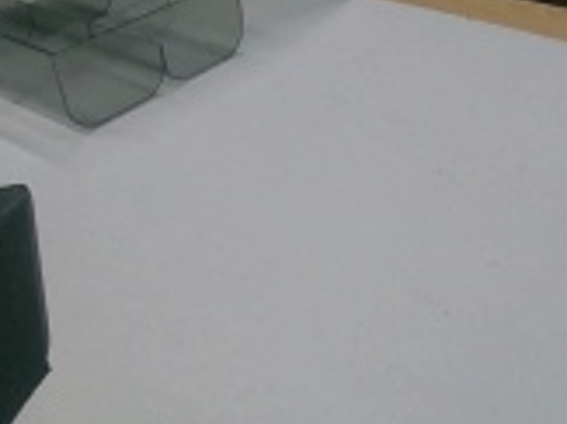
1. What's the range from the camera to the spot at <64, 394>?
~24 cm
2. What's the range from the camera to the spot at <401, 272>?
~27 cm
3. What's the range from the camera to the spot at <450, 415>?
~22 cm
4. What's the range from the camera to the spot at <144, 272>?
~28 cm
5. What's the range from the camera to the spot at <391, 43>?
~44 cm
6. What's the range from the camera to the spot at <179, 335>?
~26 cm
